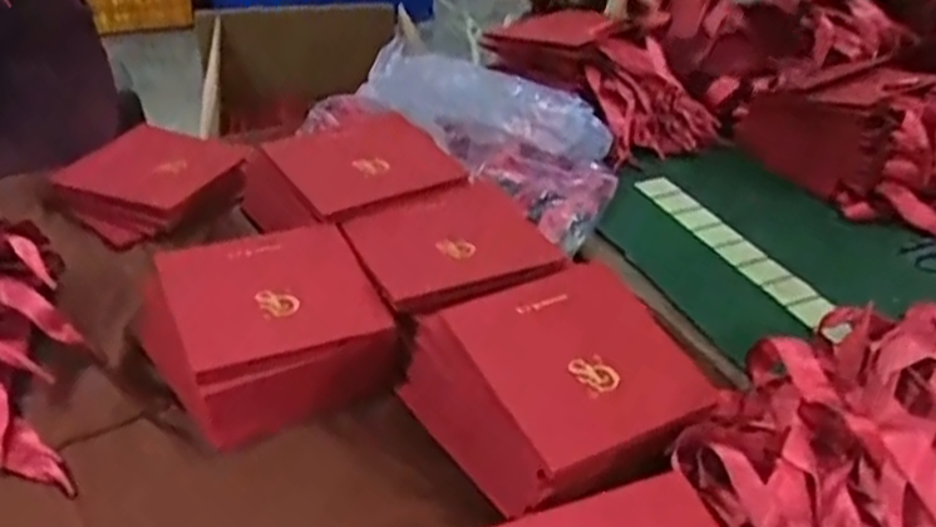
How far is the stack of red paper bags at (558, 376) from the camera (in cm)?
62.2
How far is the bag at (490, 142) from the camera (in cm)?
88.8
